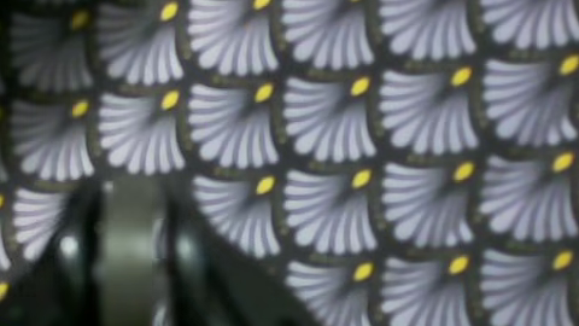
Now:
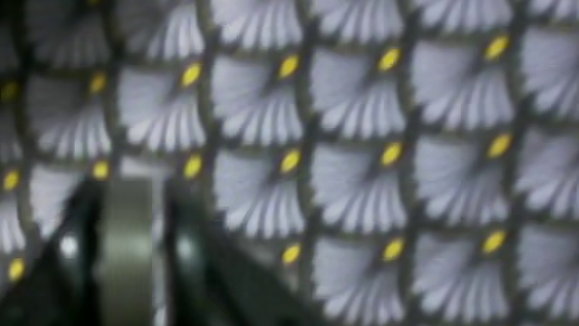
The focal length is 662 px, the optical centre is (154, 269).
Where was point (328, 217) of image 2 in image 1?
[301, 239]
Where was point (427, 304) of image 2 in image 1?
[395, 325]
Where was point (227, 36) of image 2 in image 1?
[204, 63]
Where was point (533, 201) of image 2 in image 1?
[496, 224]
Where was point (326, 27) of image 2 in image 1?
[299, 54]
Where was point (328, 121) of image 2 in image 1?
[302, 145]
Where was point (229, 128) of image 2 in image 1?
[207, 152]
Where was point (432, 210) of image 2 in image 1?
[400, 233]
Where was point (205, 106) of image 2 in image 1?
[184, 131]
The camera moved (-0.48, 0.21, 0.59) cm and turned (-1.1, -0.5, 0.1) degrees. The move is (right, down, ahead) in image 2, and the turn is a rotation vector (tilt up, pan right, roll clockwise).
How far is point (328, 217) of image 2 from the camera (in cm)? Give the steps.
Same point in image 1: (301, 239)
Lens distortion: small
Corrected for the turn = (301, 239) rotated by (1.1, 0.5, -0.1) degrees = (307, 226)
Shift in x = 307 − 328 = -21 px
Pixels from centre = 307 − 154 = 153 px
Depth = (focal length × move right − pixels from centre × move ahead) ÷ shift = (662 × (-0.48) − 153 × 0.59) ÷ (-21) = (-317.76 − 90.27) ÷ (-21) = -408.03 ÷ (-21) = 19.4 cm
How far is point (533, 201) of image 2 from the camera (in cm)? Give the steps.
Same point in image 1: (496, 224)
Lens distortion: small
Corrected for the turn = (496, 224) rotated by (1.1, 0.5, -0.1) degrees = (504, 210)
Shift in x = 504 − 533 = -29 px
Pixels from centre = 504 − 154 = 350 px
Depth = (focal length × move right − pixels from centre × move ahead) ÷ shift = (662 × (-0.48) − 350 × 0.59) ÷ (-29) = (-317.76 − 206.5) ÷ (-29) = -524.26 ÷ (-29) = 18.1 cm
